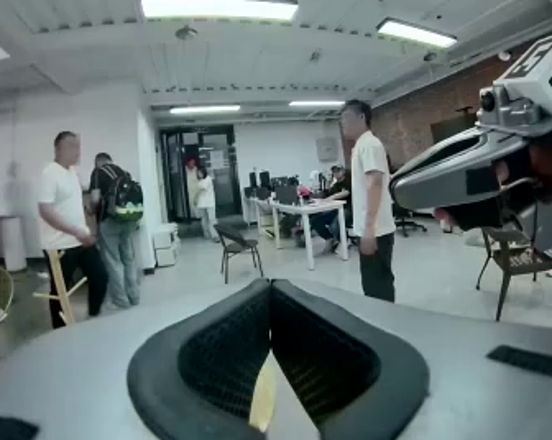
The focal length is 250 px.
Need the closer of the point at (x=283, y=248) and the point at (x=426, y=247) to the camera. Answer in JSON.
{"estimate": "point at (x=426, y=247)"}
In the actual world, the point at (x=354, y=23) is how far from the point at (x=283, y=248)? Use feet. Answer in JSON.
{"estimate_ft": 11.5}
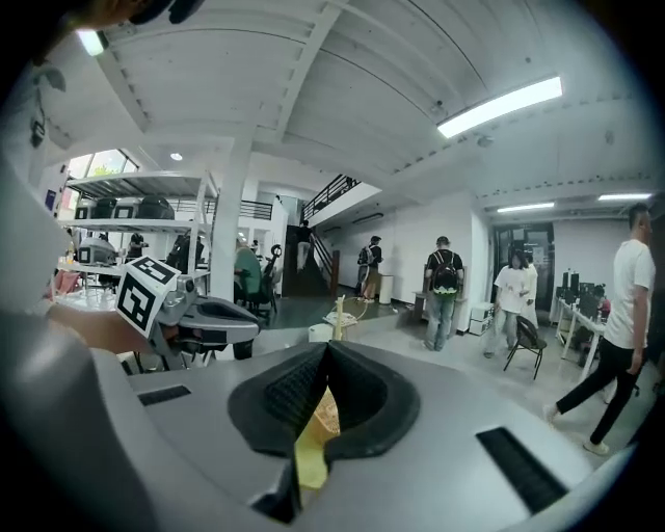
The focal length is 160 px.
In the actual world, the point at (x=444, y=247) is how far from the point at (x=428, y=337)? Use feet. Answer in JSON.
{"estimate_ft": 4.6}
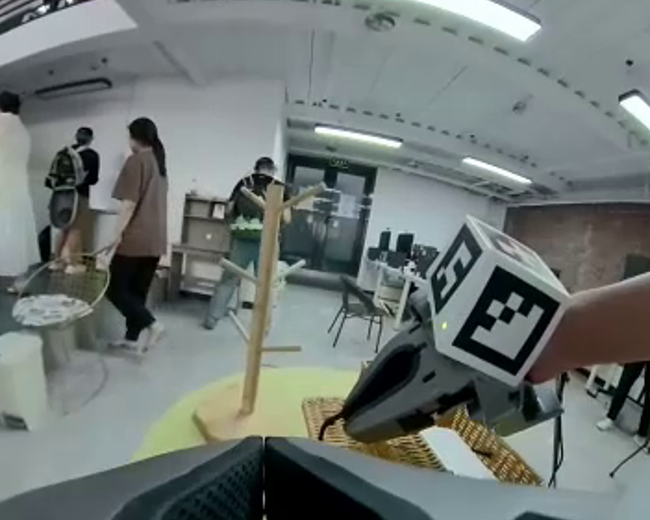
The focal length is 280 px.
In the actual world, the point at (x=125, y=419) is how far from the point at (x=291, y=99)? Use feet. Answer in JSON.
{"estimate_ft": 13.8}
